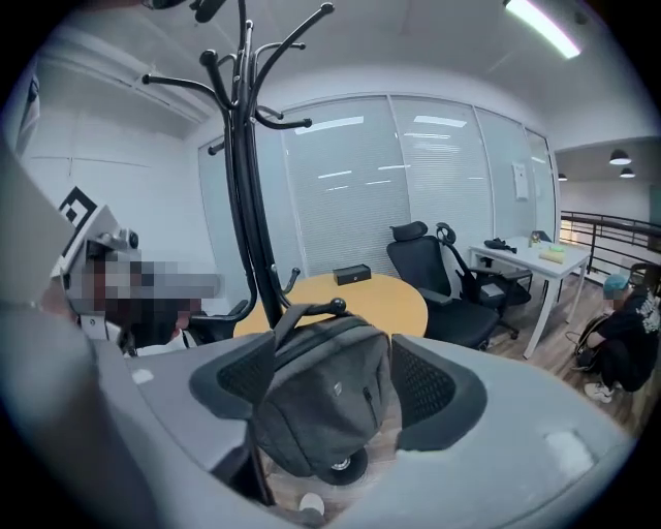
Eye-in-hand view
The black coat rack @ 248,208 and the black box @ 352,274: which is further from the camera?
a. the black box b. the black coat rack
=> a
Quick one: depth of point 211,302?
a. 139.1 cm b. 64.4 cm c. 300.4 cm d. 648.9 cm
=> a
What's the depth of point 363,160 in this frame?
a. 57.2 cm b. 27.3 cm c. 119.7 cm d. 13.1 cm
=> c
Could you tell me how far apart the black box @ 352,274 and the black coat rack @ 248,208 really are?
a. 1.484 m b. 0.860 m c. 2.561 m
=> b
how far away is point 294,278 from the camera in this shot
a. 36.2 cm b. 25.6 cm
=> a
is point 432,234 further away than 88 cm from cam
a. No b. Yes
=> b
